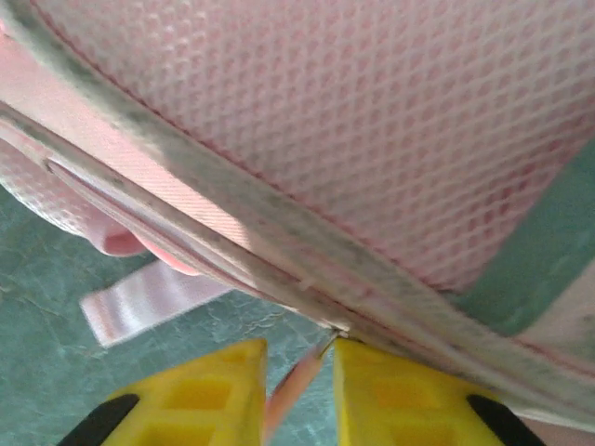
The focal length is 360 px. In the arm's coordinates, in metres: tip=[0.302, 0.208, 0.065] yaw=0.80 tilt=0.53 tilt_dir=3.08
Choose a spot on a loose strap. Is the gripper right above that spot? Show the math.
Loose strap: pixel (140, 308)
Where the gripper would land: (348, 303)
Gap right in the image ≈ -0.099 m
Gap up in the image ≈ -0.011 m
Image right, in the arm's axes = (cos(yaw), sin(yaw)) = (cos(0.80), sin(0.80)) = (0.697, 0.717)
Image up, in the arm's axes = (-sin(yaw), cos(yaw)) = (-0.717, 0.697)
Move = gap right × image right + gap up × image up = -0.099 × (0.697, 0.717) + (-0.011) × (-0.717, 0.697) = (-0.061, -0.079) m
New position = tip + move = (0.302, 0.208) + (-0.061, -0.079) = (0.241, 0.129) m
Distance to move = √((-0.061)² + (-0.079)²) = 0.100 m
Lined up (within 0.02 m)? 0.100 ≥ 0.02, so no
